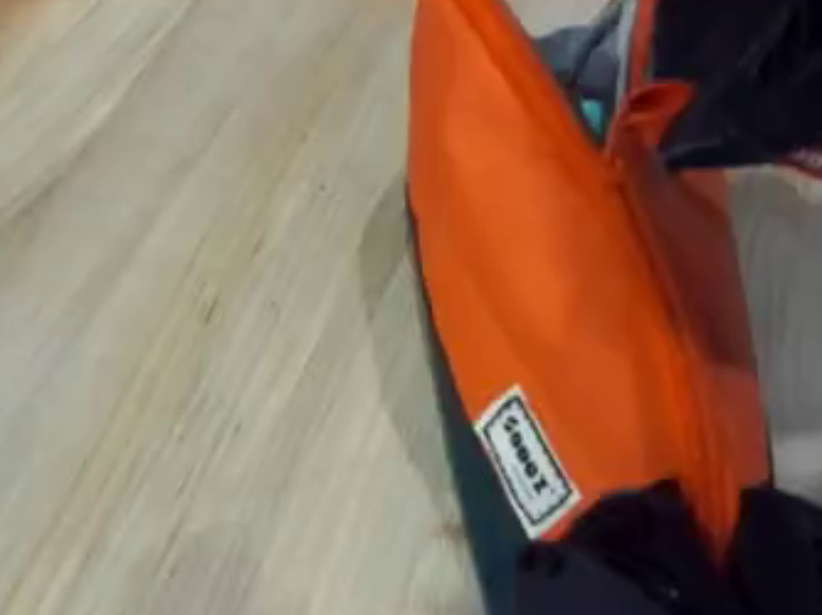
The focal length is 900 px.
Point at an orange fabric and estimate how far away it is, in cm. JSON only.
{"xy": [576, 243], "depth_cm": 22.2}
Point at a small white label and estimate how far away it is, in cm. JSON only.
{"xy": [541, 492], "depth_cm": 23.0}
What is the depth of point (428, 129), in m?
0.26
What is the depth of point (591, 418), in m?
0.22
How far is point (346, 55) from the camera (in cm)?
37.7
